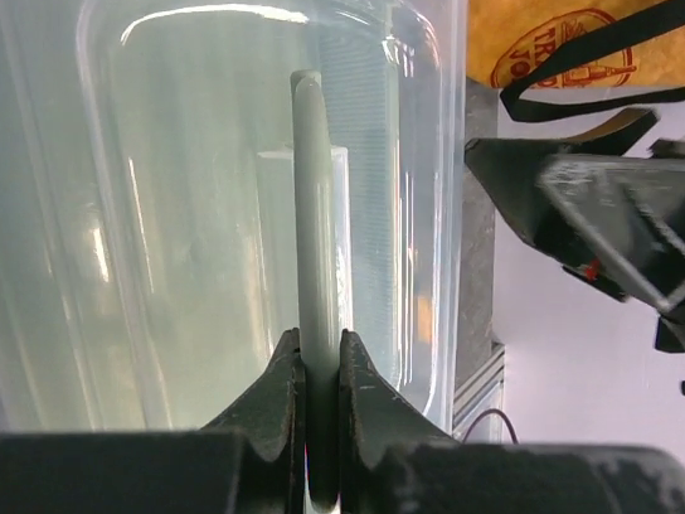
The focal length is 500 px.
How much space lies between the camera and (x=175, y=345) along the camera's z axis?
0.261 m

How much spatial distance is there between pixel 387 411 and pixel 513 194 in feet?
0.731

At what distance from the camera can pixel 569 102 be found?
0.693m

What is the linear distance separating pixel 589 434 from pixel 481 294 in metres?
0.803

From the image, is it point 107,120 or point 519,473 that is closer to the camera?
point 519,473

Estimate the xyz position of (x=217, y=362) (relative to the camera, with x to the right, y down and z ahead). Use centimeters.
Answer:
(-7.2, 6.1, 28.1)

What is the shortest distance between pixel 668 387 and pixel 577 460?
887 millimetres

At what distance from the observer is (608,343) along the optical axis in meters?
0.786

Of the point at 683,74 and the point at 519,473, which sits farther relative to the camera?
the point at 683,74

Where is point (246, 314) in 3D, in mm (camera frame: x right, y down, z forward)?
(-57, 34, 291)

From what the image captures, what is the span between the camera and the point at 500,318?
88.8 cm

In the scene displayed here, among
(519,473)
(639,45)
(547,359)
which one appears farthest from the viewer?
(547,359)

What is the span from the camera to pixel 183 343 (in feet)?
0.864

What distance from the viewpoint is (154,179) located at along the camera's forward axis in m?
0.238

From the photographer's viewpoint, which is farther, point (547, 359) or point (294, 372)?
point (547, 359)

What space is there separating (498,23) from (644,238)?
0.408 m

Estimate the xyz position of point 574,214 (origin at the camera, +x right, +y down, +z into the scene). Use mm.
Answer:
(98, -18, 210)

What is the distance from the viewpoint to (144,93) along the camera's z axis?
0.747 feet

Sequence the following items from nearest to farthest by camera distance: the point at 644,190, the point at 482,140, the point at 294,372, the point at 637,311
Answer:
the point at 294,372
the point at 644,190
the point at 482,140
the point at 637,311

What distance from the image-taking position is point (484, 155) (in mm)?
268

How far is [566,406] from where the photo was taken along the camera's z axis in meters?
0.867

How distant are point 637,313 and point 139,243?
0.752m

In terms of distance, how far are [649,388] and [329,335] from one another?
833mm
